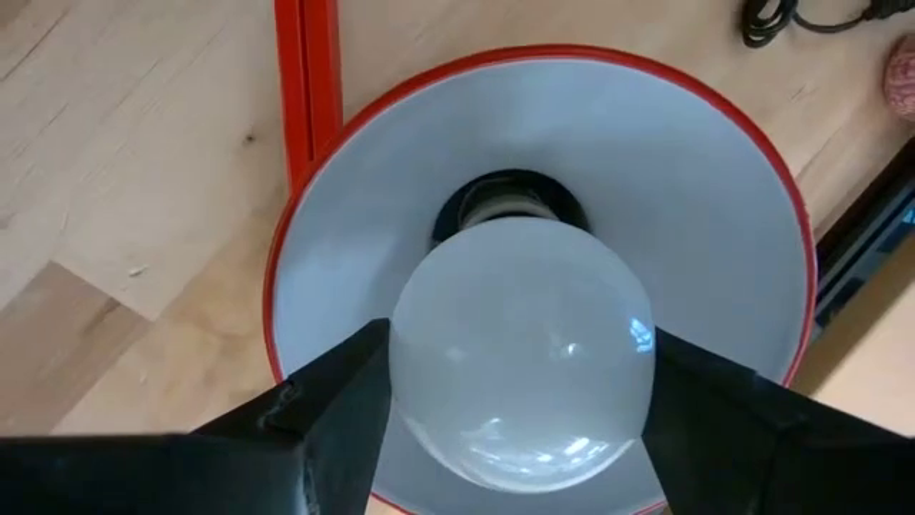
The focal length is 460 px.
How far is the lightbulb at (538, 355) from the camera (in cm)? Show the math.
Actual size ≈ 5.1 cm
Opposite edges: (391, 355), (652, 355)
Size in pixels = 652 - 391 = 261 px
Depth = focal length × actual size / size in pixels = 460 × 5.1 / 261 = 9.0 cm
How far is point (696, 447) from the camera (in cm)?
7.5
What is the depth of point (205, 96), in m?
0.19
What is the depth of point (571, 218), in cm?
11.1
